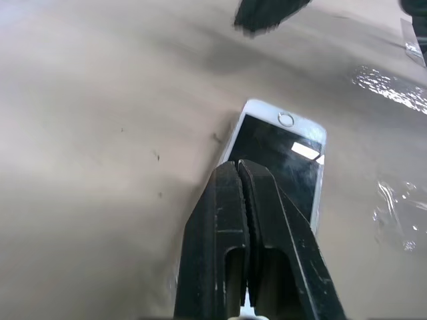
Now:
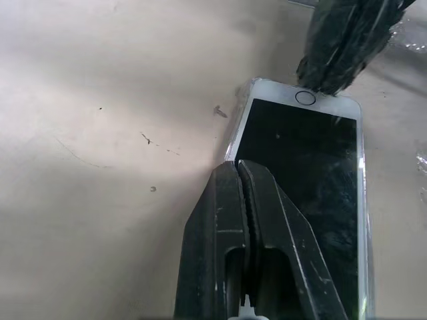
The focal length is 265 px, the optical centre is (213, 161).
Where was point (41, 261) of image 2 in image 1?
[74, 246]
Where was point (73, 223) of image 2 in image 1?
[99, 221]
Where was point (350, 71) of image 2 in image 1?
moved
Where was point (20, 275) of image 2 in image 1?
[58, 255]
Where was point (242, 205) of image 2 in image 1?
on the gripper
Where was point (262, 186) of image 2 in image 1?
on the gripper
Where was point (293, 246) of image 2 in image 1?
on the gripper
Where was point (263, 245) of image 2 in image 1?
on the gripper
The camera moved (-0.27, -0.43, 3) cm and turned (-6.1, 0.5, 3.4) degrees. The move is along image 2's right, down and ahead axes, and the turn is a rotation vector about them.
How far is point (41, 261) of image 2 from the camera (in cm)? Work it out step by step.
Match in image 1: (74, 246)
Lens distortion: small
Without the rotation = (74, 246) rotated by (6.1, -0.5, -3.4) degrees = (80, 224)
Disparity in x = 80 - 41 = 39 px
Pixels from centre = 80 - 213 = -133 px
Depth = (focal length * move right - pixels from centre * move ahead) / disparity = (265 * (-0.27) - (-133) * 3) / 39 = (-71.55 - (-399)) / 39 = 327.45 / 39 = 8.4 cm
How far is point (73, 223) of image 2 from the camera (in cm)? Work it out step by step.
Match in image 1: (99, 221)
Lens distortion: small
Without the rotation = (99, 221) rotated by (6.1, -0.5, -3.4) degrees = (101, 199)
Disparity in x = 101 - 73 = 28 px
Pixels from centre = 101 - 213 = -112 px
Depth = (focal length * move right - pixels from centre * move ahead) / disparity = (265 * (-0.27) - (-112) * 3) / 28 = (-71.55 - (-336)) / 28 = 264.45 / 28 = 9.4 cm
